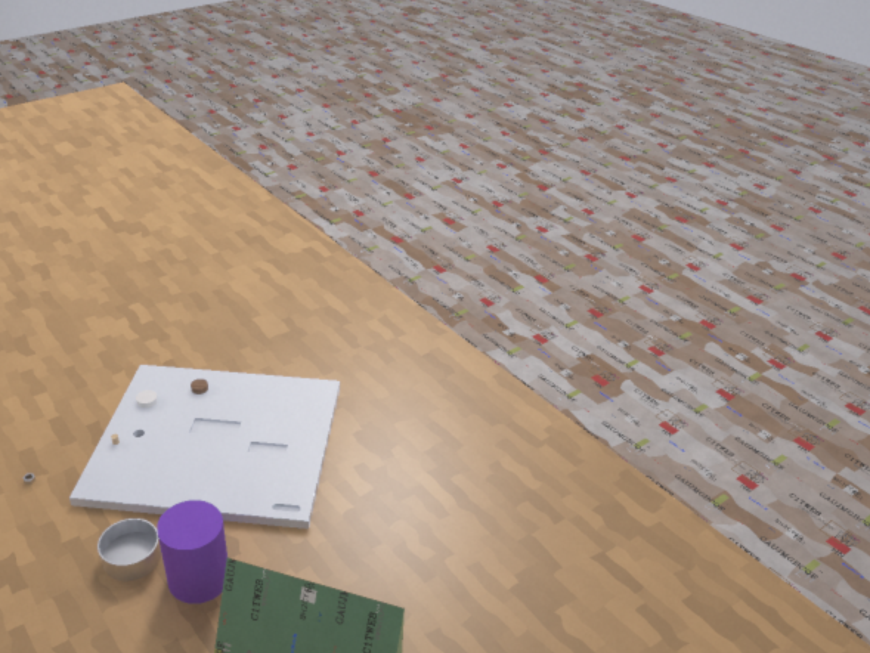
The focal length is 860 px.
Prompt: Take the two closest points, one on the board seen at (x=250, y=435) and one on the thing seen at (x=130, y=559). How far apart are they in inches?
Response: 1.0 in

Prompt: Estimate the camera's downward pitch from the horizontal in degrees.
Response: 36 degrees

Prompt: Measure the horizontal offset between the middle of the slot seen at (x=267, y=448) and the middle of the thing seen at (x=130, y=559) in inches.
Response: 6.4 in

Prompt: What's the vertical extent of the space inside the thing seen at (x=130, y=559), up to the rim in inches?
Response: 0.6 in

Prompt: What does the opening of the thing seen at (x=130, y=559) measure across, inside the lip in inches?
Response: 1.9 in

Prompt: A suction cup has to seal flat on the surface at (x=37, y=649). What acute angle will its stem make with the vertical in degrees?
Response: 0 degrees

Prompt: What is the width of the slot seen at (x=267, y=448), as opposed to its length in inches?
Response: 0.6 in

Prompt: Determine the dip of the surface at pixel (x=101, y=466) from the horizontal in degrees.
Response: 0 degrees

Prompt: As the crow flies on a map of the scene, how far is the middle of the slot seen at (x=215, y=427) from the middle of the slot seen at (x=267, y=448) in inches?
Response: 2.5 in

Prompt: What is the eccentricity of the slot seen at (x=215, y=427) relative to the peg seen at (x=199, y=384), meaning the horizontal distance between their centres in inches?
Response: 2.5 in

